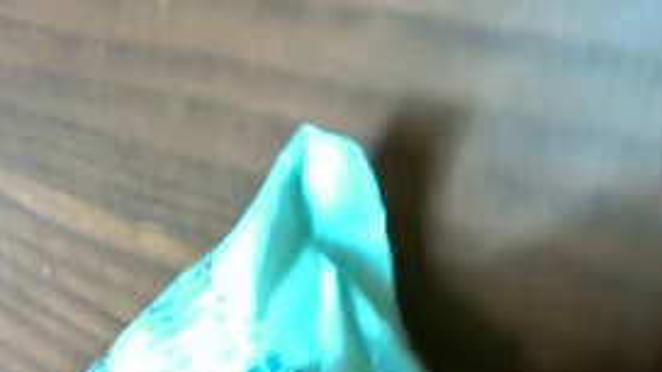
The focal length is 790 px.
Taking the spot at <337, 307> as the reference, the spot at <115, 256> is farther away by 59 mm.
The distance of the spot at <563, 331> from the spot at <193, 285> is about 49 mm.
The distance between the camera and the spot at <563, 331> comes out to 103 mm.
A straight line from the spot at <337, 307> to the spot at <283, 178> would be 18 mm long.
The additional distance from the camera to the spot at <49, 324>, beyond the spot at <449, 115>, is 67 mm.
Looking through the camera, the spot at <193, 285> is about 106 mm away.
